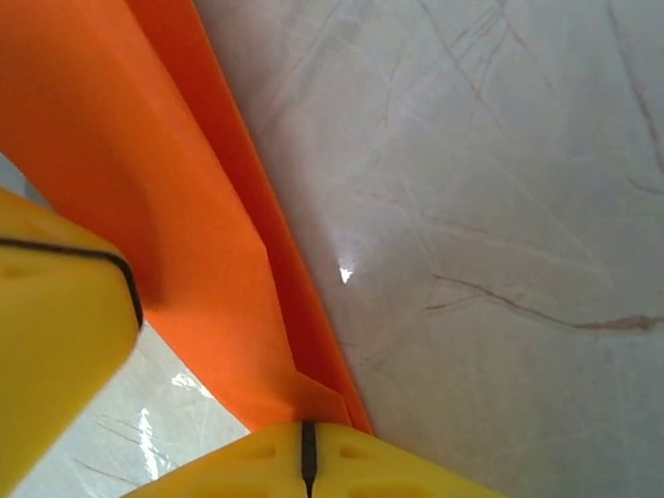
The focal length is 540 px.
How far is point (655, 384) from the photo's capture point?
6.5 centimetres

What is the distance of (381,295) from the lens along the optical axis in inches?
3.05

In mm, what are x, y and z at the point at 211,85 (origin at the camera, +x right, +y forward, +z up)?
(-17, 73, 23)

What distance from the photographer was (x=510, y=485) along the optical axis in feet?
0.260

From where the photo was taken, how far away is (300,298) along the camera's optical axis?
0.080 m

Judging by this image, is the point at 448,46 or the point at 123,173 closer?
the point at 448,46

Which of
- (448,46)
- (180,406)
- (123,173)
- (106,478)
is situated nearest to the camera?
(448,46)

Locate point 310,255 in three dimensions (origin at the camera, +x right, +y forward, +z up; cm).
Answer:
(-0.3, 8.0, -0.1)

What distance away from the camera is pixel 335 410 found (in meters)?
0.086

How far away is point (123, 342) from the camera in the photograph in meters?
0.078

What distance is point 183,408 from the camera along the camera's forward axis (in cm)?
10.9

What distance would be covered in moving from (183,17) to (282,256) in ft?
0.118

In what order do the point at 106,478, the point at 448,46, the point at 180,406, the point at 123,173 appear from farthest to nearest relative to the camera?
1. the point at 106,478
2. the point at 180,406
3. the point at 123,173
4. the point at 448,46

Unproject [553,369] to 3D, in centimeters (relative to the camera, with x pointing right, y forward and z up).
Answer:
(2.8, 7.0, -1.5)

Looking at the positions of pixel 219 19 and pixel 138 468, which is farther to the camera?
pixel 138 468

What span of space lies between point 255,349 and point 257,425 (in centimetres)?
1.8

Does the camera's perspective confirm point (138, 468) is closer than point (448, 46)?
No

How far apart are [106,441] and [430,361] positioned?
91 millimetres

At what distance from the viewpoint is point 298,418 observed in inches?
3.47

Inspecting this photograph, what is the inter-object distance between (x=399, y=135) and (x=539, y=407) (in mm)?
41

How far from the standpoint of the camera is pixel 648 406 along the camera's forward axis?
0.066 metres
